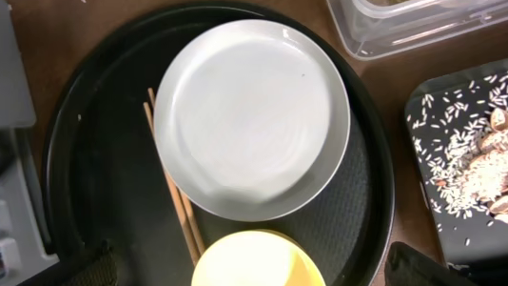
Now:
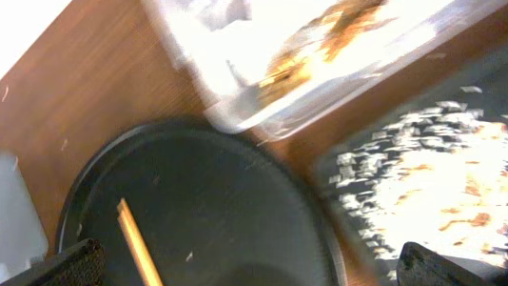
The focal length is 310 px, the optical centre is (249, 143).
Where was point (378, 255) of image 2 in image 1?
[426, 205]
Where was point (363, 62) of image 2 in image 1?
[481, 0]
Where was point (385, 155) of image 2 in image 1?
[465, 106]
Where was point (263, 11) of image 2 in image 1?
out of view
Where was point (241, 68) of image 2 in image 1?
out of view
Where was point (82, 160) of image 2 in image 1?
[102, 28]
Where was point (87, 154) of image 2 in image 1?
[110, 23]
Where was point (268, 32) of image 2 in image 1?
out of view
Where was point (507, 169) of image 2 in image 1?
out of view
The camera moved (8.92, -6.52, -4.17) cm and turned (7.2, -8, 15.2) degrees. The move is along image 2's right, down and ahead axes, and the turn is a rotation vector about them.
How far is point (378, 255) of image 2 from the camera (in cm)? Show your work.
In image 1: (426, 205)
Lens distortion: small
With the camera's turn undone = (426, 205) rotated by (-7.2, 8, -15.2) degrees = (512, 193)
Disparity in x = 512 - 378 = 134 px
Pixels from centre = 512 - 249 = 263 px
Depth = (focal length * move right - pixels from centre * move ahead) / disparity = (310 * 8.92 - 263 * (-4.17)) / 134 = (2765.2 - (-1096.71)) / 134 = 3861.91 / 134 = 28.8 cm
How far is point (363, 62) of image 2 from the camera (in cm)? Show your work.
In image 1: (481, 0)
Lens distortion: small
With the camera's turn undone = (481, 0) rotated by (-7.2, 8, -15.2) degrees = (493, -31)
Disparity in x = 493 - 363 = 130 px
Pixels from centre = 493 - 249 = 244 px
Depth = (focal length * move right - pixels from centre * move ahead) / disparity = (310 * 8.92 - 244 * (-4.17)) / 130 = (2765.2 - (-1017.48)) / 130 = 3782.68 / 130 = 29.1 cm
